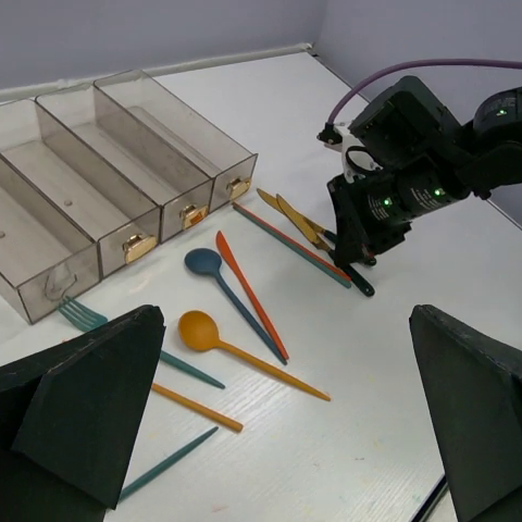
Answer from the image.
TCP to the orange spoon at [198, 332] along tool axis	140 millimetres.
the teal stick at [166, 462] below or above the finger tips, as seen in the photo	Below.
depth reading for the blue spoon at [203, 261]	490 millimetres.
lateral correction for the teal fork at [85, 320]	205 millimetres left.
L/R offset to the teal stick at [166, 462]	109 millimetres left.
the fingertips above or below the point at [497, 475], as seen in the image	Above.
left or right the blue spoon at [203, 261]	Left.
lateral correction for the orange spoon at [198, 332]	Left.
